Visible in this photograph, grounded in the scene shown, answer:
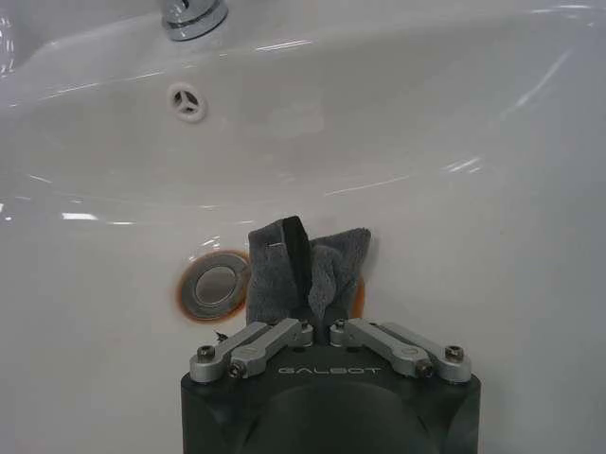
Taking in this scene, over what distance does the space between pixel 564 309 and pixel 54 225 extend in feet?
1.219

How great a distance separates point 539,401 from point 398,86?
0.178 m

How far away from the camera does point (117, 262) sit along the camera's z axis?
11.97 inches

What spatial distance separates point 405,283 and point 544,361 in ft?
0.255

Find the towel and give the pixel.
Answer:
(308, 270)

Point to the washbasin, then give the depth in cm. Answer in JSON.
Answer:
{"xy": [473, 142], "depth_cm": 23.4}

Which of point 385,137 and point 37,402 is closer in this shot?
point 385,137

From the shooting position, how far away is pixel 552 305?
19.1 centimetres

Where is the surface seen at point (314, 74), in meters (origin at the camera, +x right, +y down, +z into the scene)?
(0.010, -0.093, 0.220)

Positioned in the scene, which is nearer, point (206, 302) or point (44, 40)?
point (206, 302)

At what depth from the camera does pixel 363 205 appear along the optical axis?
0.253 metres

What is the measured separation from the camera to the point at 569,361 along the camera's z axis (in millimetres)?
178

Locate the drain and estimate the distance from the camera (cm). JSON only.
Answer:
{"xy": [216, 285], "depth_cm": 28.4}

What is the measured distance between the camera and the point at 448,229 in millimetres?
228

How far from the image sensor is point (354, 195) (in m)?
0.257

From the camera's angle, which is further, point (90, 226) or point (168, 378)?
point (90, 226)

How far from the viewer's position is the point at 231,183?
277 mm

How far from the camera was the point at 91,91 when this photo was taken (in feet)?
0.860

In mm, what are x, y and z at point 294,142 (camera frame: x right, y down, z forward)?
(-3, -59, 248)
